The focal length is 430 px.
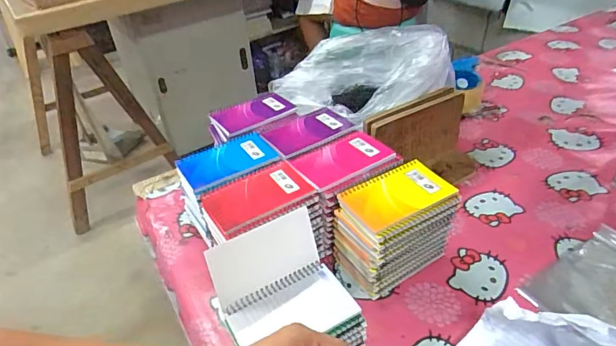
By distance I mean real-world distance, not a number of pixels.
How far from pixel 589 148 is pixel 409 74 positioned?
0.36 meters

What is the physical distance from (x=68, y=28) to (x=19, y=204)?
1085mm

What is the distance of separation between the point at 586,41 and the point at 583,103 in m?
0.33

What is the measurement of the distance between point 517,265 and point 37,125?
7.750 feet

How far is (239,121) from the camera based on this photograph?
73.3 centimetres

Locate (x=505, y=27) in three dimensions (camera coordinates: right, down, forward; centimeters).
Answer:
(82.6, -60.9, 181.1)

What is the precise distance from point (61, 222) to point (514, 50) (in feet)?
5.98

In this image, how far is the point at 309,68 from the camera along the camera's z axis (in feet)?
2.56

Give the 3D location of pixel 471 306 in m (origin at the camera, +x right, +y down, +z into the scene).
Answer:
(0.206, 0.167, 0.543)

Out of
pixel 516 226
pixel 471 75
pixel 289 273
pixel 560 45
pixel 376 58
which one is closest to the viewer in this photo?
pixel 289 273

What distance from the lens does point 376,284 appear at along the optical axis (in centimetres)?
54.9

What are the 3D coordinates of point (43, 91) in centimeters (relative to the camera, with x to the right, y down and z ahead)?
(-126.4, -39.0, 209.0)

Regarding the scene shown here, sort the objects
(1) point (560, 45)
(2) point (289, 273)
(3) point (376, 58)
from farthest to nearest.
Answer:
(1) point (560, 45) > (3) point (376, 58) > (2) point (289, 273)

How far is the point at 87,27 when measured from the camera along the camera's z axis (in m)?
1.41

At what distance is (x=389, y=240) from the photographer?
1.659ft

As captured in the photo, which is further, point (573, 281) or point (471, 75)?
point (471, 75)

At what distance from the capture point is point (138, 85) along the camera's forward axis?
6.244ft

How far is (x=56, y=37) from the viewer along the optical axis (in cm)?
138.2

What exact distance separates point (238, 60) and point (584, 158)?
158.3cm

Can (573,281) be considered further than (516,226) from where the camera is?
No

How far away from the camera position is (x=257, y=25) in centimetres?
199.5

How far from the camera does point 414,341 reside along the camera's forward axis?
0.51 m

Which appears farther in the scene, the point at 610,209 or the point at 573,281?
the point at 610,209
